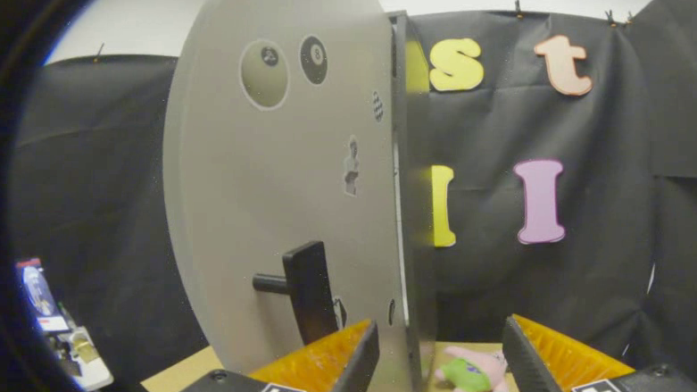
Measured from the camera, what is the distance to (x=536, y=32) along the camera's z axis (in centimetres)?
68.2

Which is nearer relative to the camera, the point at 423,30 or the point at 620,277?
the point at 620,277

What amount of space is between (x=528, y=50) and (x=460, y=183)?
1.953ft

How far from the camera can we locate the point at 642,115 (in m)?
0.515

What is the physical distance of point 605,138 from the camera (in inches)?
24.03

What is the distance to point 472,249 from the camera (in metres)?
0.834

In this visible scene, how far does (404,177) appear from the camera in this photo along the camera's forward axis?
41.5 centimetres

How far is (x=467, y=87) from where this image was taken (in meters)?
0.801

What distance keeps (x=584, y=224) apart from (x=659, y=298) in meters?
0.441

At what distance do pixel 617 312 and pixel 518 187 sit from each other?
65.9 cm

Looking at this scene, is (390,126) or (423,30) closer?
(390,126)

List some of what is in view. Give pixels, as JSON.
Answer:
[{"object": "shoe cabinet door", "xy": [277, 179]}]

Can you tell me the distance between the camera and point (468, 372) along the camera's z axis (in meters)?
0.535

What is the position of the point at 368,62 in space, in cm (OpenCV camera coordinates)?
(1.3, -18.6, 31.5)

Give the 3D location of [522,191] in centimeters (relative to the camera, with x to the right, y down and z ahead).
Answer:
(52.2, -2.1, 75.8)

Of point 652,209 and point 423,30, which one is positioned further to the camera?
point 423,30

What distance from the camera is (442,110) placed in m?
0.837

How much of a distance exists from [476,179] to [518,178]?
0.136 m
